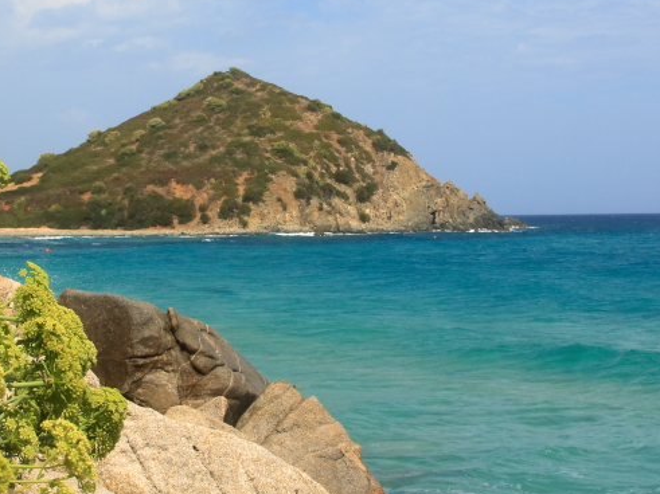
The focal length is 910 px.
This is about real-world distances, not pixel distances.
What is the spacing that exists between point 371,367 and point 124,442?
15.0m

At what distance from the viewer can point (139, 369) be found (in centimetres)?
1150

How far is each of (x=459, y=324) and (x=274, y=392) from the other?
1819 cm

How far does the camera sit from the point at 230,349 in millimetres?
12896

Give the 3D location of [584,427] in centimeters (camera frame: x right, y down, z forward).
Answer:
(435, 315, 1668)

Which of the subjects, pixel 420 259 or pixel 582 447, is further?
pixel 420 259

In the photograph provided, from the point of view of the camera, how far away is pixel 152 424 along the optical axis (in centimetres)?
658

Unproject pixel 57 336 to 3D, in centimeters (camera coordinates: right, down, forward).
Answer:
(-111, 37, 360)

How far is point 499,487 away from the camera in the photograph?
1302 centimetres

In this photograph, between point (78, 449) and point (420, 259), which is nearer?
point (78, 449)

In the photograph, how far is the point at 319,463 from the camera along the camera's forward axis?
9046 millimetres

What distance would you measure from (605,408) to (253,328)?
430 inches

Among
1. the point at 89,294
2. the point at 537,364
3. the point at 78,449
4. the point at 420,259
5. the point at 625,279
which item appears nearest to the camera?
the point at 78,449

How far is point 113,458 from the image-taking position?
20.0 ft

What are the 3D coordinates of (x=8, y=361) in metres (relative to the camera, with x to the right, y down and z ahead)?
(-1.37, 0.49, 3.72)

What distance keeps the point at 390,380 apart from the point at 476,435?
424 centimetres

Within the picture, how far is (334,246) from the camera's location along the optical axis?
7095 centimetres

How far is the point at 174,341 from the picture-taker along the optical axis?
1187 cm

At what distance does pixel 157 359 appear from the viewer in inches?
458

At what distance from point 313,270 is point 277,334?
22020 millimetres

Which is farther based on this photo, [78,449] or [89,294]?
[89,294]

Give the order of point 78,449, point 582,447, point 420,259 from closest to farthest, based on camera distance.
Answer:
point 78,449 < point 582,447 < point 420,259

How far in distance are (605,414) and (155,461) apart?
43.5 ft
